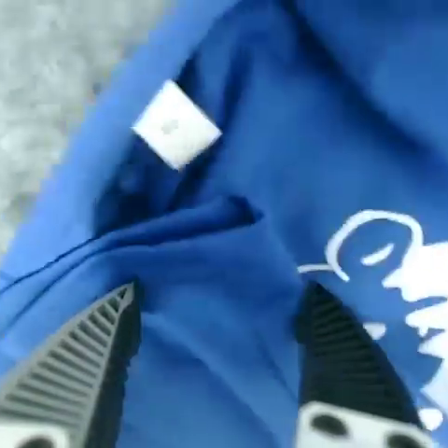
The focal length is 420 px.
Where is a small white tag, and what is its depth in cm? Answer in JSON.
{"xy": [175, 128], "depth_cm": 11.7}
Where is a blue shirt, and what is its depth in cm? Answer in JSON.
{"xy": [337, 179], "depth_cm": 12.0}
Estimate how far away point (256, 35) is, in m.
0.11
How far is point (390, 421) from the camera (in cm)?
7.6
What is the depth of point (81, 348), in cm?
9.8
